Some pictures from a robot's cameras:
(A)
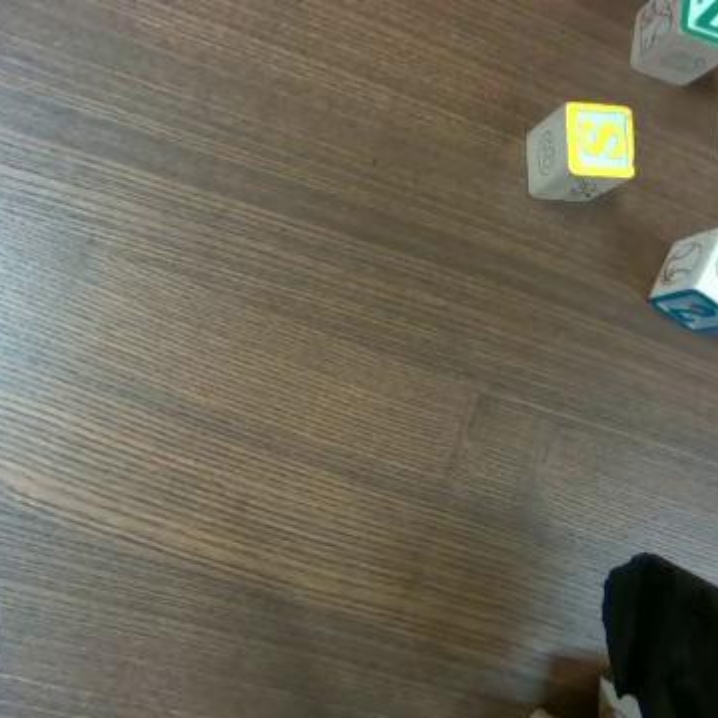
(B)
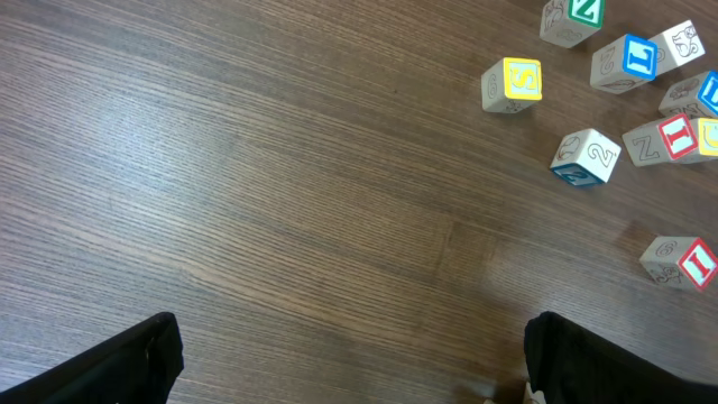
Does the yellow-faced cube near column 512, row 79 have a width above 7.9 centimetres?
Nope
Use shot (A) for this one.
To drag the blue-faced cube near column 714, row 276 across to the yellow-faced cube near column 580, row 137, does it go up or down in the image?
Up
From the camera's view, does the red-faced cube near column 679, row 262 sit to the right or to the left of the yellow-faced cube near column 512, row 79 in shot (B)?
Right
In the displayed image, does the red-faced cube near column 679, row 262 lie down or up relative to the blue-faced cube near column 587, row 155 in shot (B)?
Down
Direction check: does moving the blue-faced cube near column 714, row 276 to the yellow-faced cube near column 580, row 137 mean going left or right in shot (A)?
Left
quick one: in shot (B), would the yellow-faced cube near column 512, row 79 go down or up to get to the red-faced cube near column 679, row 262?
Down
